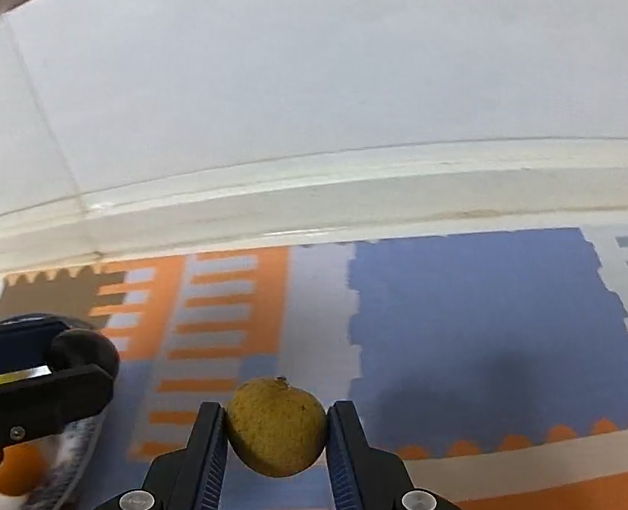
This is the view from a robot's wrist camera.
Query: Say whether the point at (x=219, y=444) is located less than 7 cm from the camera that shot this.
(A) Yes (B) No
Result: (B)
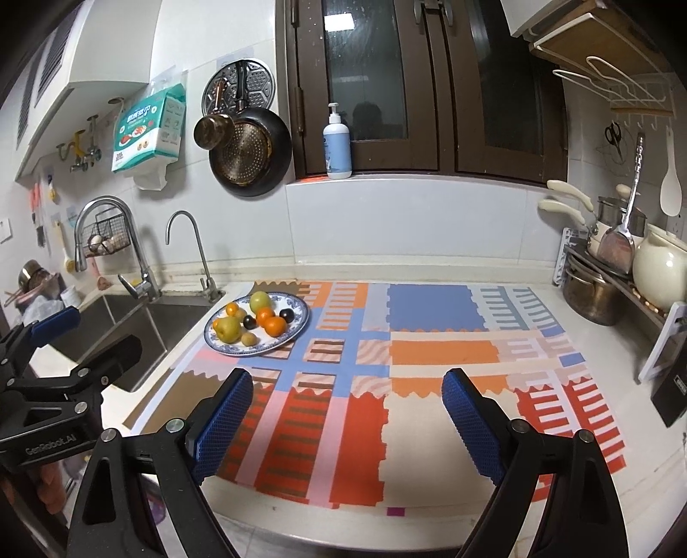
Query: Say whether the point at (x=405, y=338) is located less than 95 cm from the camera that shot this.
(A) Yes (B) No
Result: (A)
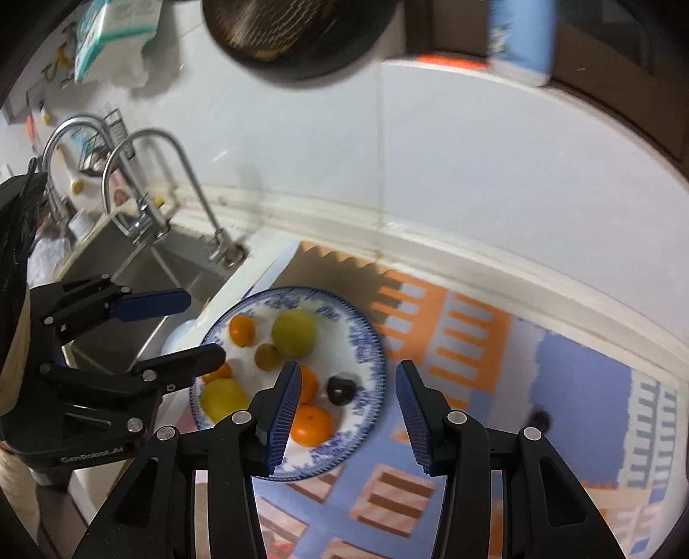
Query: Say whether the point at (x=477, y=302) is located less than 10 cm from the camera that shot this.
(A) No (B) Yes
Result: (A)
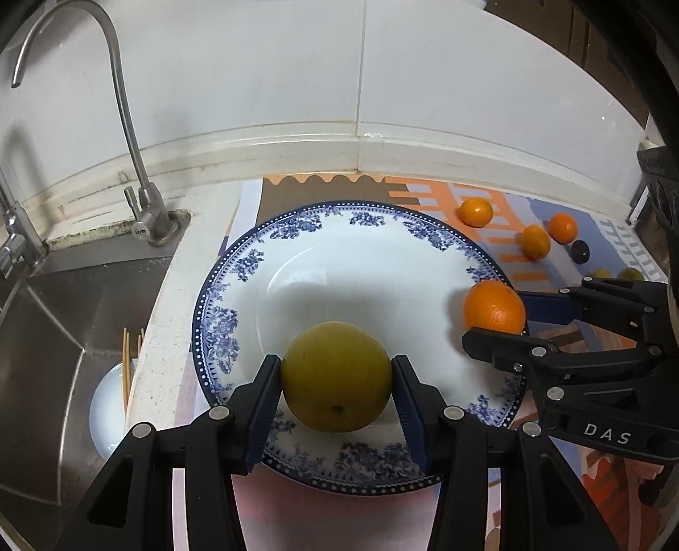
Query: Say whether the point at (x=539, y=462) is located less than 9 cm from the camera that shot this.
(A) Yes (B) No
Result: (A)
